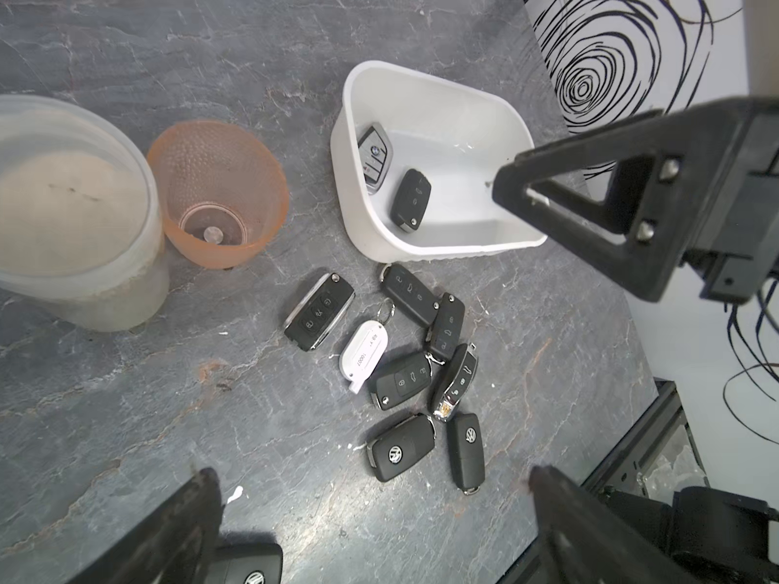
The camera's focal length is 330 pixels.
EE-frame delta to the orange cup (cm):
left: 10.9, up: 5.7, forward: 17.7
lateral gap from the fingertips to the black car key at pixel (396, 450) (cm):
right: 1.8
approach-axis distance from the gripper tips to the black car key at pixel (396, 450) (cm):
12.8
